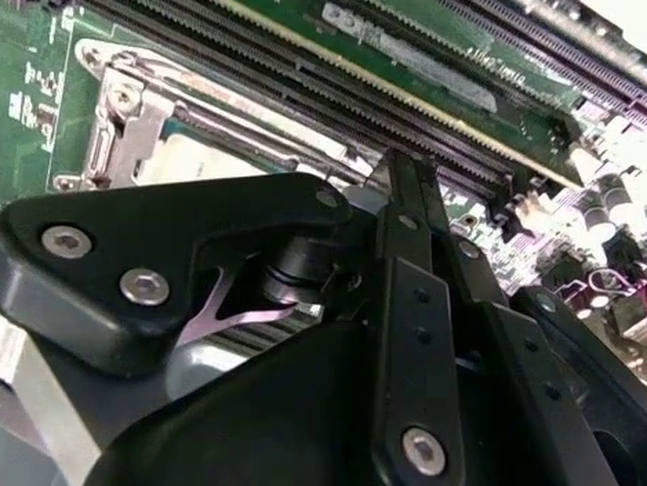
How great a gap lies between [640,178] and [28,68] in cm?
18.7

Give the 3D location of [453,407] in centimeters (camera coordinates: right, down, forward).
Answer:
(1.7, 2.2, 7.2)

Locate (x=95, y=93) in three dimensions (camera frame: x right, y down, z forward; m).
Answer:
(-0.069, -0.045, 0.167)

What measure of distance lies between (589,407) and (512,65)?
88 millimetres

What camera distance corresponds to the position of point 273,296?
4.34 inches

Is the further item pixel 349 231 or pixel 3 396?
pixel 349 231

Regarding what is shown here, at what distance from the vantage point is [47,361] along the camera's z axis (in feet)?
0.237

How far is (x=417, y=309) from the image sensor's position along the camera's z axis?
0.286 feet

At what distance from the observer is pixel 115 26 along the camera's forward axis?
0.151 meters

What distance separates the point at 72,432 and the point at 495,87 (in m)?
0.125

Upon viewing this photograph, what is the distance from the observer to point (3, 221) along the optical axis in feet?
0.241

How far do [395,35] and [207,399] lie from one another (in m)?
0.100

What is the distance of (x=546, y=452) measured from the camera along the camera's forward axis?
0.071m

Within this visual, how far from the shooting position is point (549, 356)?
9.0 centimetres

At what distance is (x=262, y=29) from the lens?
0.142m

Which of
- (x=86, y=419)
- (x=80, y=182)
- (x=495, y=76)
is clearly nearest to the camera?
(x=86, y=419)

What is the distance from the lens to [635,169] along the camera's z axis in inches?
6.14

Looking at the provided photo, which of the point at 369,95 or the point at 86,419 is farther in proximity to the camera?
the point at 369,95

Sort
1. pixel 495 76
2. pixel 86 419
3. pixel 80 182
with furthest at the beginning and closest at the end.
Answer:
pixel 80 182, pixel 495 76, pixel 86 419

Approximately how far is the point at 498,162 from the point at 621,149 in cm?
3.6

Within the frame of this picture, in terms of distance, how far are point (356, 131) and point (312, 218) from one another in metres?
0.062

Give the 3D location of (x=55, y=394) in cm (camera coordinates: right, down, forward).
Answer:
(-3.4, 1.9, 7.1)

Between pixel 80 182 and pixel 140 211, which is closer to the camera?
pixel 140 211
